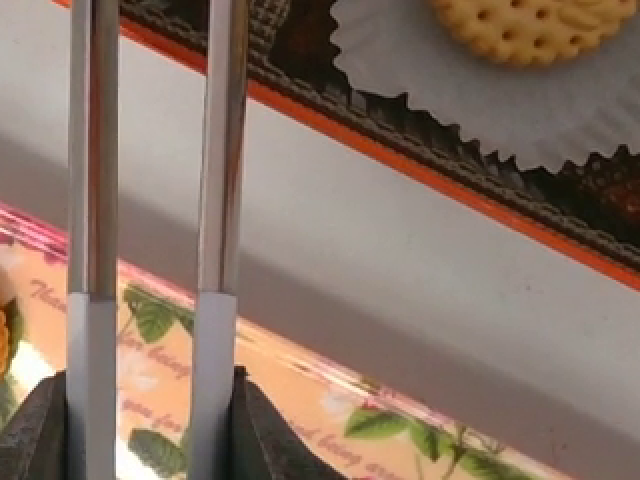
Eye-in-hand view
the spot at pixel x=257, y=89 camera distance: 15.9 cm.
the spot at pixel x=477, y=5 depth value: 19.3 cm.
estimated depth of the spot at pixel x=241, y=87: 12.5 cm.
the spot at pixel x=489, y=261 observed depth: 22.7 cm.
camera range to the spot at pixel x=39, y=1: 20.9 cm.
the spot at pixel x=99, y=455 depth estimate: 11.4 cm.
